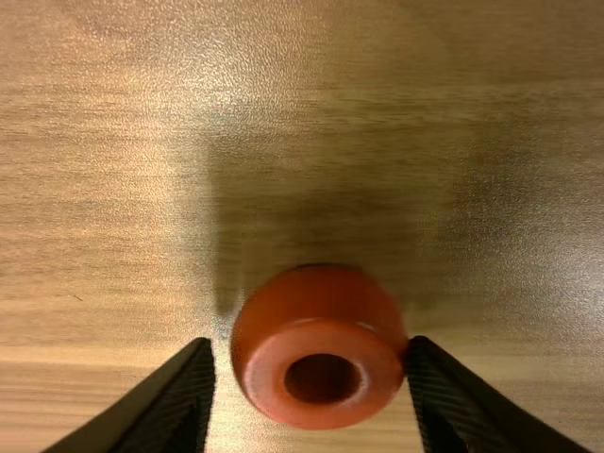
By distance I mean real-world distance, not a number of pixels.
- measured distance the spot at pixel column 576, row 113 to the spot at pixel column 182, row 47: 0.08 m
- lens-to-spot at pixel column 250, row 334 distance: 0.08 m
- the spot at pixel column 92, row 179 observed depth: 0.08 m
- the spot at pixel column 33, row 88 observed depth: 0.07 m
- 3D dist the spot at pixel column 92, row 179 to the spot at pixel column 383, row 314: 0.07 m
